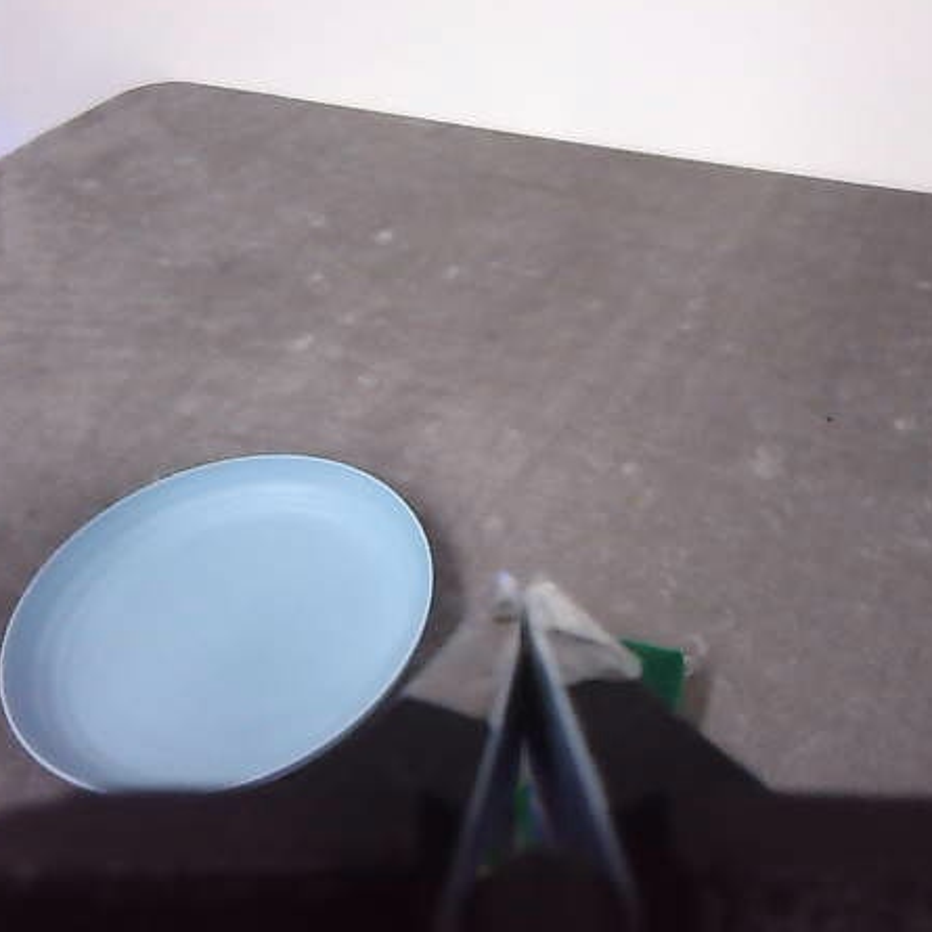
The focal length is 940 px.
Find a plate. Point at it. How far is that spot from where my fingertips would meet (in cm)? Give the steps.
Where the fingertips would meet: pixel (524, 608), depth ≈ 13.4 cm
Plate: pixel (231, 616), depth ≈ 47.3 cm
Ahead = object depth − fingertip depth = 47.3 − 13.4 = 33.9 cm
Right of the fingertips ≈ -14.7 cm
Down from the fingertips ≈ 6.9 cm
Distance = √(ahead² + right² + down²) = √(33.9² + (-14.7)² + 6.9²) = 37.6 cm
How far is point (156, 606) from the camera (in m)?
0.481
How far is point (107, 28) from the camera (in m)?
0.991
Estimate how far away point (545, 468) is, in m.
0.541
